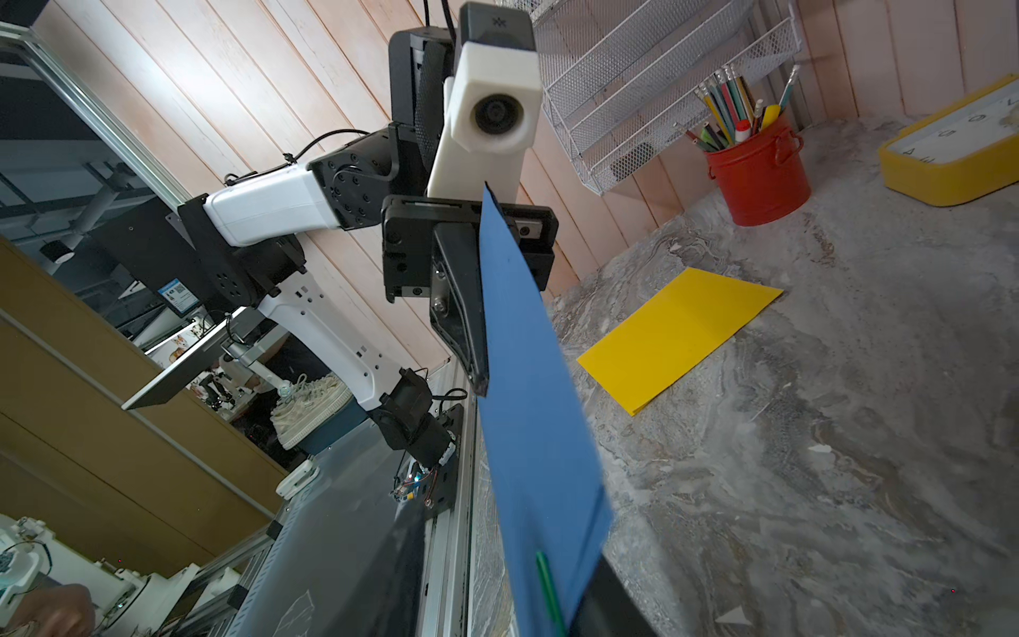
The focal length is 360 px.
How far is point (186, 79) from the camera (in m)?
0.644
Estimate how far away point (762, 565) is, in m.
0.240
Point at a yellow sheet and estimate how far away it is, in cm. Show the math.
Pixel: (702, 308)
Edge pixels: (605, 388), (736, 280)
Size in the image = √((736 − 605)² + (388 − 280)²) = 170 px
Real size ≈ 21.8 cm
Depth = focal length × real size / size in the image = 360 × 21.8 / 170 = 46.2 cm
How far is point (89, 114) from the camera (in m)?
0.642
